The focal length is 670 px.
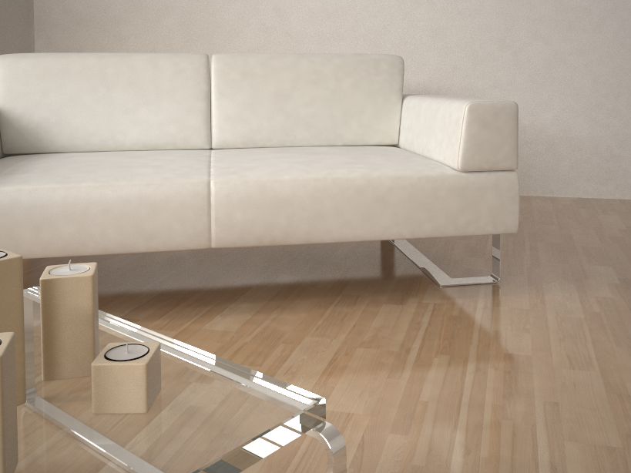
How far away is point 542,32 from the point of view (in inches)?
135

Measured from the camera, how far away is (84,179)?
1.80m

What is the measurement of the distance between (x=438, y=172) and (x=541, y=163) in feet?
6.22

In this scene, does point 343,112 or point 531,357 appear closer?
point 531,357

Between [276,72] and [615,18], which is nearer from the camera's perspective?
[276,72]

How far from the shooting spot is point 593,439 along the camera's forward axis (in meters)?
1.27

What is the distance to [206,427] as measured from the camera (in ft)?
2.71

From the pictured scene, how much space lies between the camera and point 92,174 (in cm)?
184

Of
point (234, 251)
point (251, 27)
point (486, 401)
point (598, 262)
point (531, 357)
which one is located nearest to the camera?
point (486, 401)

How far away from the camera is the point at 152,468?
0.75m

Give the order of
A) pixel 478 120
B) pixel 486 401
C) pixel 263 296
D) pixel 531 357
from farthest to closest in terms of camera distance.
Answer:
pixel 263 296 → pixel 478 120 → pixel 531 357 → pixel 486 401

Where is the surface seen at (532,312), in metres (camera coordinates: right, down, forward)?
(0.60, 0.21, 1.90)

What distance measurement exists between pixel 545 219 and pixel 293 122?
1.33 m

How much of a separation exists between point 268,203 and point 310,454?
0.76 meters

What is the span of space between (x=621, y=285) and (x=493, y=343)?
67 cm

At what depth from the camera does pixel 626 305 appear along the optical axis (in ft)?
6.37

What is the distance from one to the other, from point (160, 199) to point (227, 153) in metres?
0.46

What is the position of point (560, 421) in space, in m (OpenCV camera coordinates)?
(0.46, 0.34, 1.34)

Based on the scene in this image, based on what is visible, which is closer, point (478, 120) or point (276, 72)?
point (478, 120)

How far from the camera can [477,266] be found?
7.67 feet

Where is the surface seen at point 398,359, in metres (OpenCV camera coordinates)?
(0.19, 0.28, 1.62)

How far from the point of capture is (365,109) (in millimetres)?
2448

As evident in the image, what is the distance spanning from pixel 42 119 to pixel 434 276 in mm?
1408
